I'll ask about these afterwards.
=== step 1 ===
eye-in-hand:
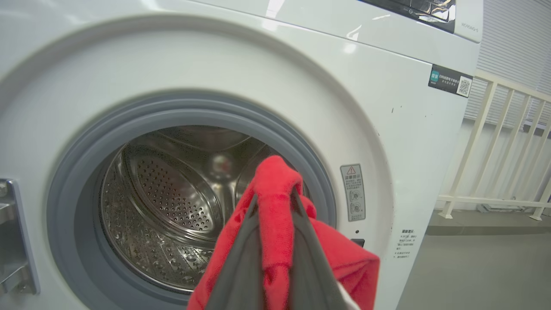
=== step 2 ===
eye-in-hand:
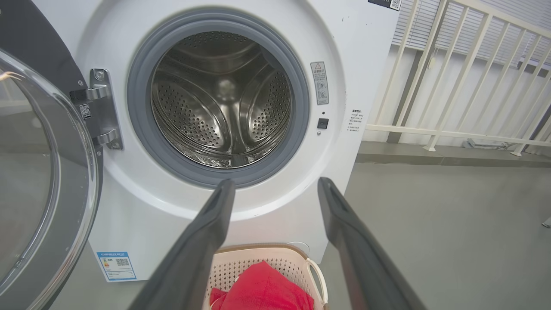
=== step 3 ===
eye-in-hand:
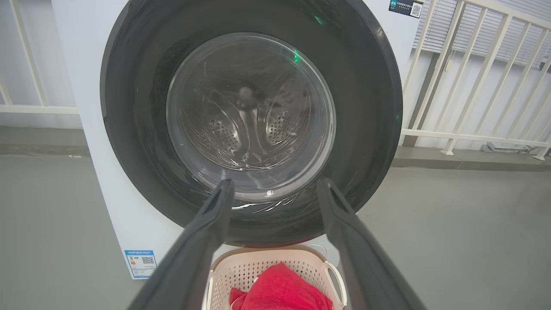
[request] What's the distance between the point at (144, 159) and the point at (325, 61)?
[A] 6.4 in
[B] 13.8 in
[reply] B
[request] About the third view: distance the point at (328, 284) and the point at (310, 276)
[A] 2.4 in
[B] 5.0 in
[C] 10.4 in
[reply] A
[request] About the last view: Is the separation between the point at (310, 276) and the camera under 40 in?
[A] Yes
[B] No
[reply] A
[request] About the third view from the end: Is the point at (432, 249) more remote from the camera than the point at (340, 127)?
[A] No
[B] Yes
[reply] B
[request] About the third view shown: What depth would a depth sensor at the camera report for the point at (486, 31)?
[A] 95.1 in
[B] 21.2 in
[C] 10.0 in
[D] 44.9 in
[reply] D
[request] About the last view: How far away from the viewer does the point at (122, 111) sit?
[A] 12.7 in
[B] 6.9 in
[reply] A
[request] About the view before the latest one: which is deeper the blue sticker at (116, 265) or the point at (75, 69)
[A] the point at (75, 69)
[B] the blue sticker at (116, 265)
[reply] B
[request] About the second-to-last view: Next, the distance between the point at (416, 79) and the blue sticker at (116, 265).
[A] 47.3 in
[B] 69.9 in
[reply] B
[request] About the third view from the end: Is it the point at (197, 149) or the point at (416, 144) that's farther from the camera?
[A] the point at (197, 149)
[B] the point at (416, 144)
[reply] A
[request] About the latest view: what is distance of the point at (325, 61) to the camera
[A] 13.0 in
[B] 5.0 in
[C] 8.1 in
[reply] A
